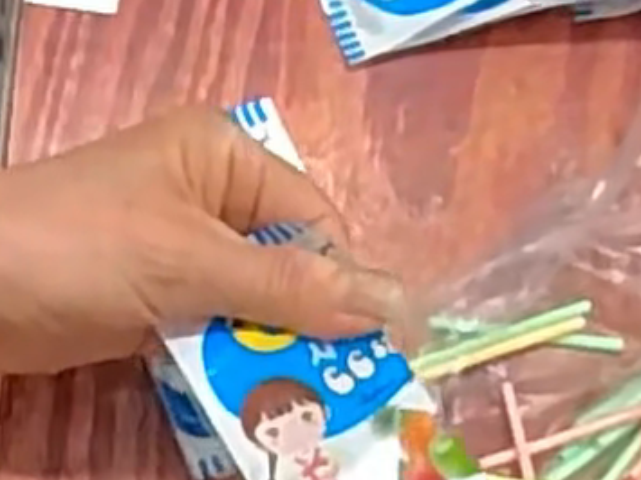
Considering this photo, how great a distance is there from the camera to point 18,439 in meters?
0.401

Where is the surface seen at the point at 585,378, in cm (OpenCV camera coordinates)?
(8.3, 4.3, 42.8)

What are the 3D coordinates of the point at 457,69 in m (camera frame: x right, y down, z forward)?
(0.046, -0.059, 0.453)

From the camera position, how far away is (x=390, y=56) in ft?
1.480

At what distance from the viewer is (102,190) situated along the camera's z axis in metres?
0.326

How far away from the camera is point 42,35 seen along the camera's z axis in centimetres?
43.7

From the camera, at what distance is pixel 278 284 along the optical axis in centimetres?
32.6

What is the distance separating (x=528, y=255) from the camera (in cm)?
42.9

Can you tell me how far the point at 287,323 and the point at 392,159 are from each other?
130mm

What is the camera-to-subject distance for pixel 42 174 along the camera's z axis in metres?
0.326

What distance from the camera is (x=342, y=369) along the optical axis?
1.076ft

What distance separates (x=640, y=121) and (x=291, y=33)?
0.119 meters

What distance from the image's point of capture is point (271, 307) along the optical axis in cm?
32.7

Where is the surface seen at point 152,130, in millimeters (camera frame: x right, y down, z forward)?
(-44, -29, 338)
